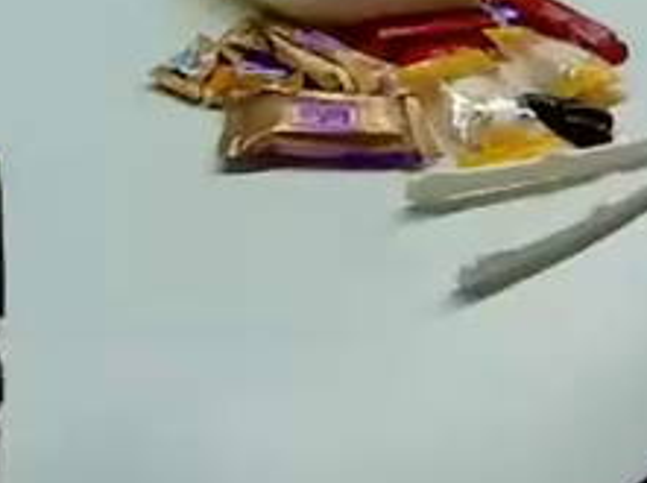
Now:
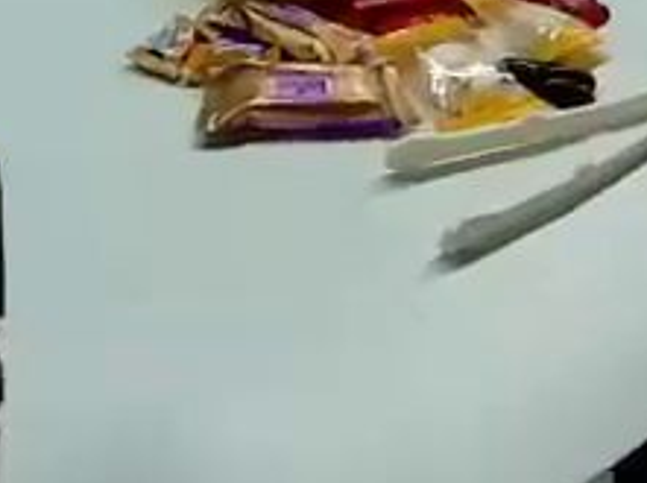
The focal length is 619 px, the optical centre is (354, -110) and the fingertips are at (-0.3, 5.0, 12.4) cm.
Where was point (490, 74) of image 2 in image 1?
[510, 109]
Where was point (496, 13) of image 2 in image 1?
[517, 47]
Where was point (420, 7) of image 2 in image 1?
[442, 38]
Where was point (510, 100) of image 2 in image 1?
[530, 137]
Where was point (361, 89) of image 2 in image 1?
[383, 120]
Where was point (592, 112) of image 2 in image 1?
[609, 152]
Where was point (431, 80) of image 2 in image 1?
[453, 114]
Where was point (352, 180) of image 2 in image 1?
[371, 210]
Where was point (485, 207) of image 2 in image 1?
[502, 244]
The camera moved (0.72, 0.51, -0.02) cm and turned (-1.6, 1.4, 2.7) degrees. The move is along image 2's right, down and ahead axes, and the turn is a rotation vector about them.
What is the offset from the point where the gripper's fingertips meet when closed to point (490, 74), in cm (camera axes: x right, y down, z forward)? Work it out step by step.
Match in image 1: (510, 109)
Lens distortion: too large to triangulate
Depth by eye ≈ 26.3 cm
Right of the camera ≈ 6.1 cm
Down from the camera ≈ 8.2 cm
Offset = (right, down, depth) − fingertips = (6.1, 8.2, 26.3) − (-0.3, 5.0, 12.4) = (6.4, 3.2, 13.9) cm
Between the fingers? no
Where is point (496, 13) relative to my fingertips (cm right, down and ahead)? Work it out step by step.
Match in image 1: (517, 47)
Lens distortion: too large to triangulate
Depth by eye ≈ 31.3 cm
Right of the camera ≈ 7.4 cm
Down from the camera ≈ 6.4 cm
Offset = (right, down, depth) − fingertips = (7.4, 6.4, 31.3) − (-0.3, 5.0, 12.4) = (7.7, 1.4, 18.9) cm
Between the fingers? no
